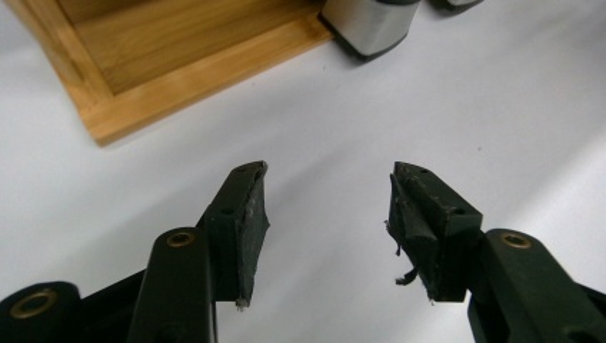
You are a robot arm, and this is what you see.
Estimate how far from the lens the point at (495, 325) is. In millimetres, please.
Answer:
roughly 66 mm
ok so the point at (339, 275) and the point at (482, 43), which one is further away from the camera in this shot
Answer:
the point at (482, 43)
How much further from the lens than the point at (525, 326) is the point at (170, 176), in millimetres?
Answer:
roughly 124 mm
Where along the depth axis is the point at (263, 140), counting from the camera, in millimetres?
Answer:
roughly 193 mm
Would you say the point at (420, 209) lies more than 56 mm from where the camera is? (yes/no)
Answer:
yes
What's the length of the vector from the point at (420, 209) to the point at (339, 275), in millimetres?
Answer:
roughly 101 mm
